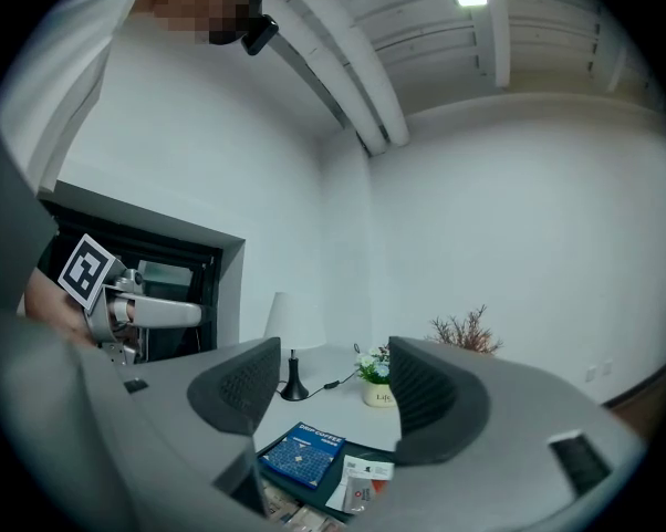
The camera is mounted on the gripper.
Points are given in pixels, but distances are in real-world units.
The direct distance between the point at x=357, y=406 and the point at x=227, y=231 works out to 813 mm.
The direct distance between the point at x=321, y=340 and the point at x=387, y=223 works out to 990 mm.
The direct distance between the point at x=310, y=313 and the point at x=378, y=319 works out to 642 mm.
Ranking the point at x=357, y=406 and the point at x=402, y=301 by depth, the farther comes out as the point at x=402, y=301.
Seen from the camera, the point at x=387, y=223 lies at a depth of 1190 mm.
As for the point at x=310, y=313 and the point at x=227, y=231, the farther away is the point at x=227, y=231.
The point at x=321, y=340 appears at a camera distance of 497 mm.
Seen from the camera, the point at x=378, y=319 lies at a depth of 1004 mm.
